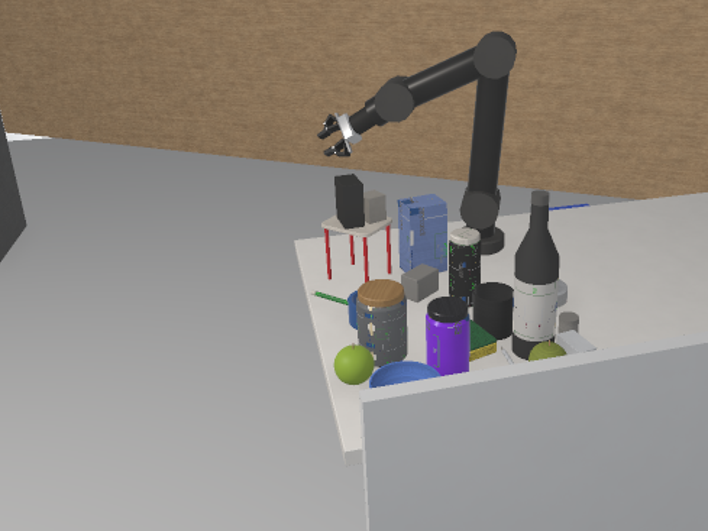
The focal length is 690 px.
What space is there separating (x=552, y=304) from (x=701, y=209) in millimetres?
900

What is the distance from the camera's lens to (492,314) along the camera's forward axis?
125.1 cm

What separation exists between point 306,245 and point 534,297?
0.71 meters

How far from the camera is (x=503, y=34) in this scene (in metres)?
1.44

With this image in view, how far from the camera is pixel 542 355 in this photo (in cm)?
112.6

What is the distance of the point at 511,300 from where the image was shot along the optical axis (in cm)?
125.1

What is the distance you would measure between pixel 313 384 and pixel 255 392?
18.2 centimetres

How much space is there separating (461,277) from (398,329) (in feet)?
0.74

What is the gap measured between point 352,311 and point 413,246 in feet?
0.79

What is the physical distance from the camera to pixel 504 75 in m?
1.44

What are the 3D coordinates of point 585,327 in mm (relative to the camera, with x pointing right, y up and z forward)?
(442, -120, 1292)

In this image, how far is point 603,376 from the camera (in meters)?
0.72

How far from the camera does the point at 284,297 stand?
2.82 m

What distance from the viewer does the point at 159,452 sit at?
2.04m

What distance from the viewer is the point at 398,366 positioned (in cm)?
116.2

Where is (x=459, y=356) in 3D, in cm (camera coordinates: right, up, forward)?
(17.5, -15.0, 113.8)

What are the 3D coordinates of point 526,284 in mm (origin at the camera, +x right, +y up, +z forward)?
(292, -33, 1149)

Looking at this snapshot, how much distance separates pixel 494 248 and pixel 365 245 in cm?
34.6
